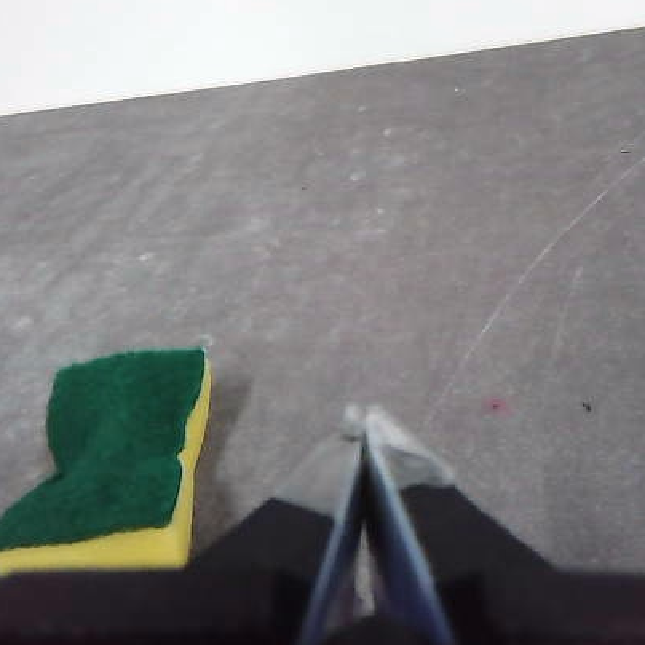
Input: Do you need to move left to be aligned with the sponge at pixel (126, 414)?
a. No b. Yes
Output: b.
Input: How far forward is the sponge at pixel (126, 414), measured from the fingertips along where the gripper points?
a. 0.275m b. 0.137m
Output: b.
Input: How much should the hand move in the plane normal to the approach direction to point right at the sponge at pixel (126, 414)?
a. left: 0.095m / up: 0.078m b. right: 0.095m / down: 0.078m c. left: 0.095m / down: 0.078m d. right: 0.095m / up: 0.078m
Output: c.
